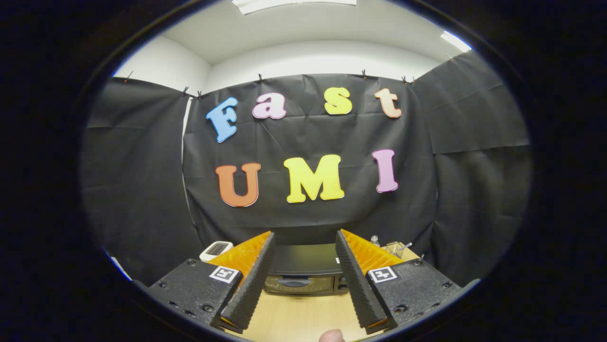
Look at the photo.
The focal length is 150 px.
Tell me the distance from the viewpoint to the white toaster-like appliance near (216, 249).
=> Maybe 54.5 centimeters.
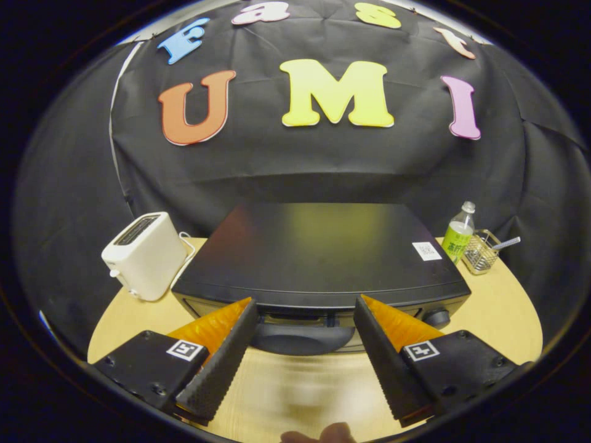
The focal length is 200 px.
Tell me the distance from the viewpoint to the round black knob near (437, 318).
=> Maybe 14.0 centimeters.
